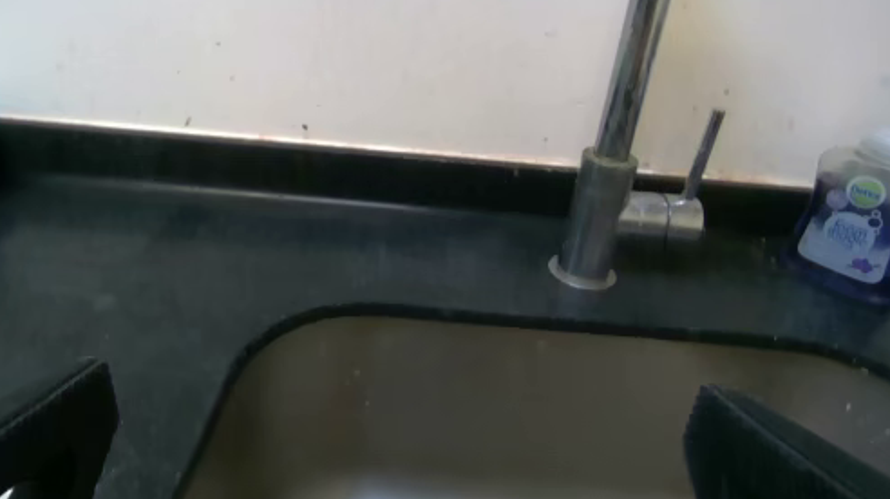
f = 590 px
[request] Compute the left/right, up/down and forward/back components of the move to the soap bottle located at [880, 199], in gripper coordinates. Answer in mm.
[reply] Right 322 mm, down 119 mm and forward 285 mm
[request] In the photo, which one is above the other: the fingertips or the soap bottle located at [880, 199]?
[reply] The soap bottle located at [880, 199]
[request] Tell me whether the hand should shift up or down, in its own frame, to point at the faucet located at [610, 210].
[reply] Down
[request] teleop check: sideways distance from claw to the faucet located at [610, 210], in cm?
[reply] Right 13.7 cm
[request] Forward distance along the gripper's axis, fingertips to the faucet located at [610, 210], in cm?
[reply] 27.8 cm
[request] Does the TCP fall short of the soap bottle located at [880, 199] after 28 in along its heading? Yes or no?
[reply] No
